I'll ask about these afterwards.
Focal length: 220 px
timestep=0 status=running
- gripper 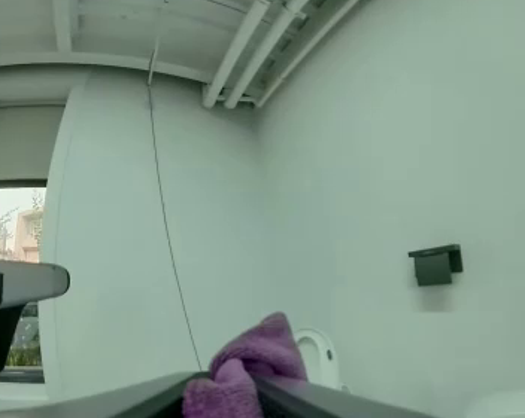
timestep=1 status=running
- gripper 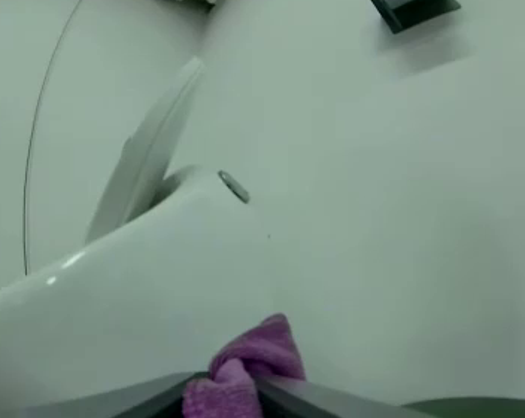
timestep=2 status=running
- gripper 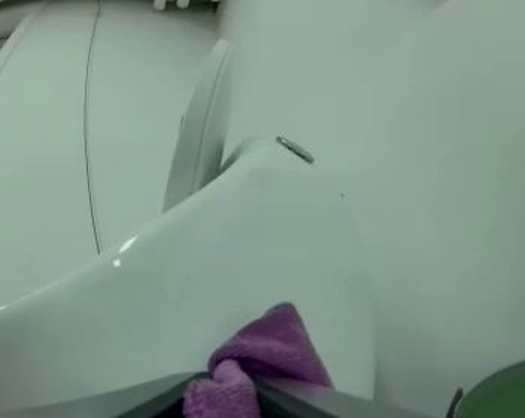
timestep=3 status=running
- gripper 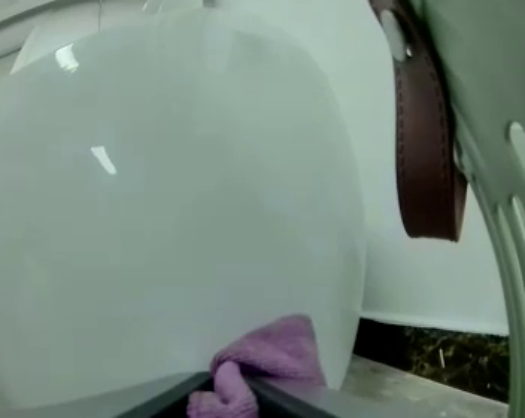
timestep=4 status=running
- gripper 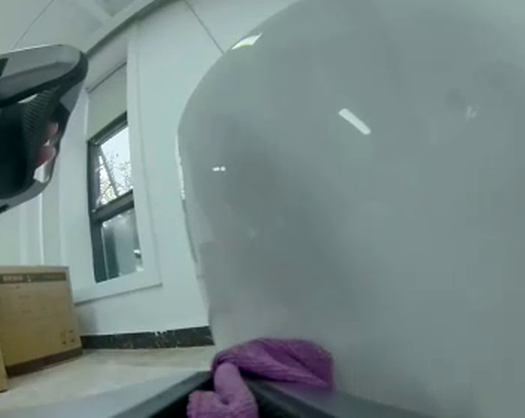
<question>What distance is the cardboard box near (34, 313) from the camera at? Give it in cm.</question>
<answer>68.7 centimetres.</answer>
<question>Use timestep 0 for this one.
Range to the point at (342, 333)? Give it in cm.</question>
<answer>107.7 centimetres.</answer>
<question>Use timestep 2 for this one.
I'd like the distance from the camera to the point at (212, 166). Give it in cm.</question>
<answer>18.0 centimetres.</answer>
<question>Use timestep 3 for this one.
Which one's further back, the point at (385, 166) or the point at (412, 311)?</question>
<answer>The point at (385, 166).</answer>
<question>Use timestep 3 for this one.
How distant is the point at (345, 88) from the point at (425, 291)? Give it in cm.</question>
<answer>44.6 centimetres.</answer>
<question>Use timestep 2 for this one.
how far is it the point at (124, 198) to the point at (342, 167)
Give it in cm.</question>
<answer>85.7 centimetres.</answer>
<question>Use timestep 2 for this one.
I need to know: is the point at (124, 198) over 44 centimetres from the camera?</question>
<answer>Yes.</answer>
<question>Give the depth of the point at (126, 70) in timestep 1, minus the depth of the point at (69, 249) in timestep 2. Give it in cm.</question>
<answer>34.8 centimetres.</answer>
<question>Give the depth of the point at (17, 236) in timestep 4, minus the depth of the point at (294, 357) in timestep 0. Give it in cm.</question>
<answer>146.6 centimetres.</answer>
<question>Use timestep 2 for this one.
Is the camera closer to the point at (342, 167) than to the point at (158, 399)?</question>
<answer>No.</answer>
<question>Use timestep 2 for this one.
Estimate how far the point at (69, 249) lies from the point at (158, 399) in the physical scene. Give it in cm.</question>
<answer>99.1 centimetres.</answer>
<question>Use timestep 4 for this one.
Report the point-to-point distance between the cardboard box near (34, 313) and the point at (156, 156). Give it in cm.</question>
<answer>108.8 centimetres.</answer>
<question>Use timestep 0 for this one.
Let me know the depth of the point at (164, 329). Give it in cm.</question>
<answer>109.9 centimetres.</answer>
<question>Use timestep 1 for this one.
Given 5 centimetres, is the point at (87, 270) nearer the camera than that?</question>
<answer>No.</answer>
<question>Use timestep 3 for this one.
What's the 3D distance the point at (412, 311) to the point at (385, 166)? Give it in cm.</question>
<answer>26.8 centimetres.</answer>
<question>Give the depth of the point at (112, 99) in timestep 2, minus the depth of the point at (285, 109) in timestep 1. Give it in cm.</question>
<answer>36.7 centimetres.</answer>
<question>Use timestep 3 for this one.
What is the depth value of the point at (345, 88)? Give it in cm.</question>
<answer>50.1 centimetres.</answer>
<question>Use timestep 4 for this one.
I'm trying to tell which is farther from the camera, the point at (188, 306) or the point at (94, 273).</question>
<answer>The point at (94, 273).</answer>
